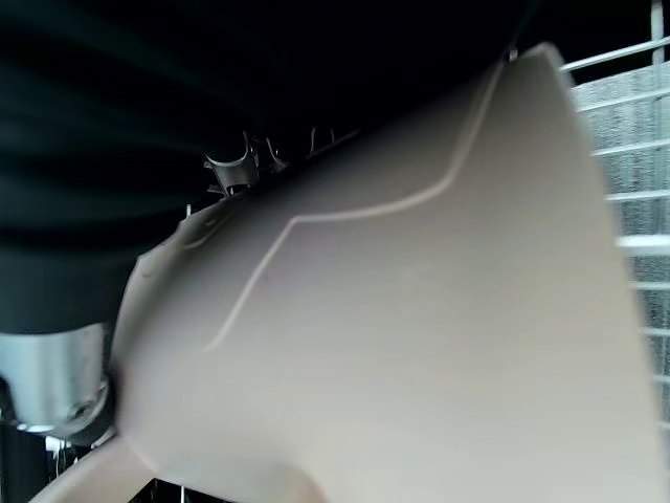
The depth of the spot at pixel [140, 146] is two inches.
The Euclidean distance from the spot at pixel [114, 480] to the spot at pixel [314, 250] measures three inches.
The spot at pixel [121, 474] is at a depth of three inches.
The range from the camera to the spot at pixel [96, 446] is three inches.
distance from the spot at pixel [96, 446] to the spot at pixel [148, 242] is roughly two inches
